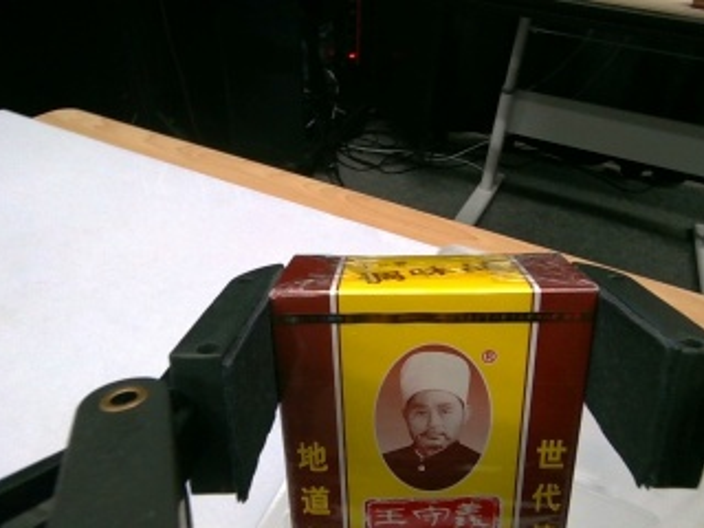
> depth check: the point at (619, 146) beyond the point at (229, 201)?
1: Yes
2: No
1: Yes
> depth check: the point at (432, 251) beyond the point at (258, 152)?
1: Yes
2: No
2: No
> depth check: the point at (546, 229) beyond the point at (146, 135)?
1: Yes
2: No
1: Yes
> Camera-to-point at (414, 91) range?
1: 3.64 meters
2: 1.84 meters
2: 1.84 meters
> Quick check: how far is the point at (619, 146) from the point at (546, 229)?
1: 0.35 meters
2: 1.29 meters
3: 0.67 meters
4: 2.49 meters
1: 0.35 meters
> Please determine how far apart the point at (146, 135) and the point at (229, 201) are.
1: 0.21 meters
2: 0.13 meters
1: 0.21 meters
